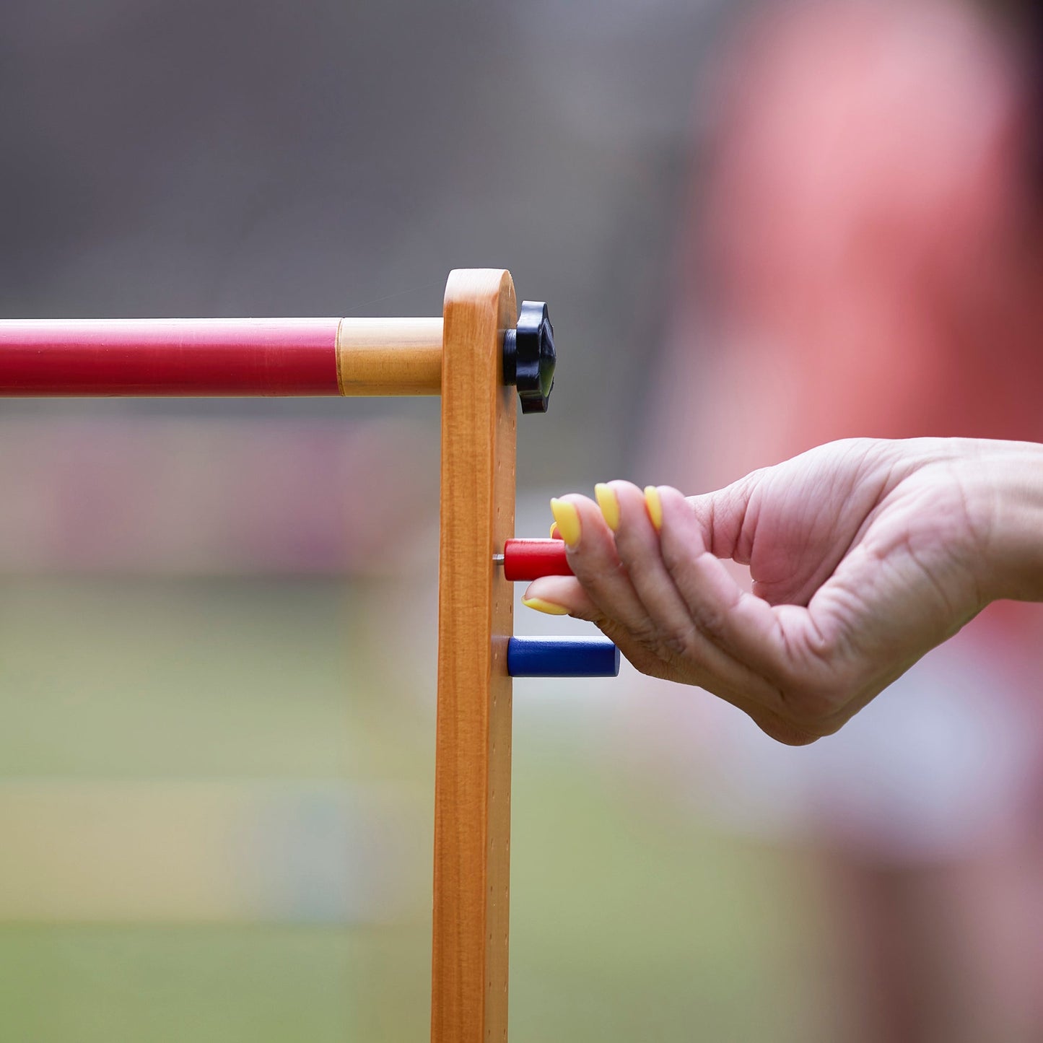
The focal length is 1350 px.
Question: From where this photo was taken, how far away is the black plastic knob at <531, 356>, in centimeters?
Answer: The black plastic knob at <531, 356> lies at roughly 42.9 cm from the camera.

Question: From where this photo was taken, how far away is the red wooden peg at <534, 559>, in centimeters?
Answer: The red wooden peg at <534, 559> lies at roughly 40.9 cm from the camera.

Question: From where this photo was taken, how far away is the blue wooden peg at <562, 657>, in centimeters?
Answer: The blue wooden peg at <562, 657> lies at roughly 43.4 cm from the camera.

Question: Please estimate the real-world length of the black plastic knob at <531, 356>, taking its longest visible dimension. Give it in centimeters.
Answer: End to end, the black plastic knob at <531, 356> spans about 3.6 cm.

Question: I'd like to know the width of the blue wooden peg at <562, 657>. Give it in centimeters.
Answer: The blue wooden peg at <562, 657> has a width of 1.2 cm.

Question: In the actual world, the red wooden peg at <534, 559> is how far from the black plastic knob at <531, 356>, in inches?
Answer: A string stretched from the red wooden peg at <534, 559> to the black plastic knob at <531, 356> would measure 2.6 in.

